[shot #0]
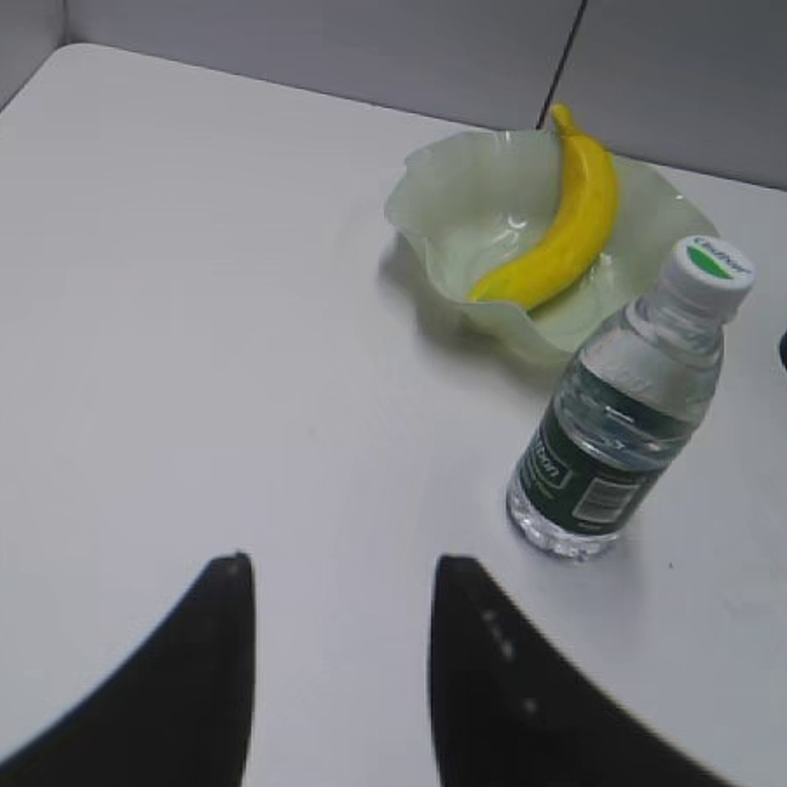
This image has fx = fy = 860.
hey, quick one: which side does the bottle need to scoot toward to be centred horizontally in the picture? Left.
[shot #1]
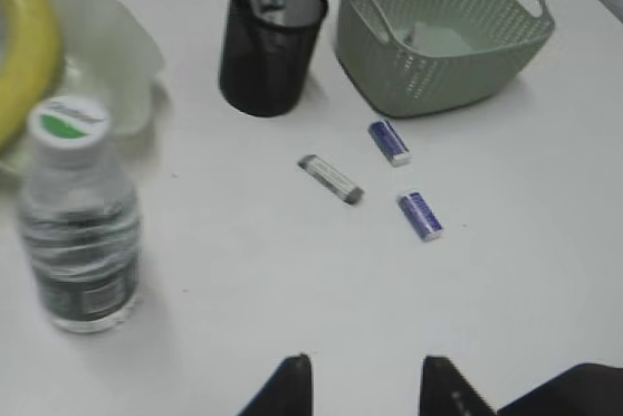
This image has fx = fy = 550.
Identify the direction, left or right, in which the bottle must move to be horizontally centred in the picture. Right.
